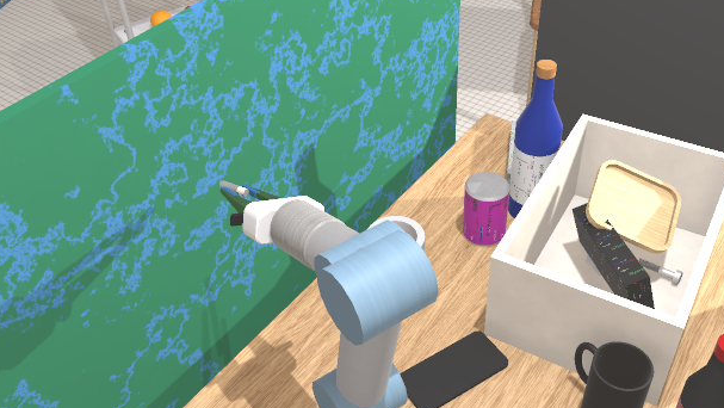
**Which of the two, the box seen at column 613, row 260 or the spot at pixel column 496, row 135, is further from the camera?**
The spot at pixel column 496, row 135

**Determine the additional camera distance of the spot at pixel column 645, row 103 over the spot at pixel column 440, row 227.**
~1 foot

**Determine the distance from the spot at pixel column 645, row 103 to the box seen at column 613, row 260.**
~2 feet

**Tell me by how much the spot at pixel column 495, row 202 is farther from the camera than the spot at pixel column 353, row 311.**
~2 feet

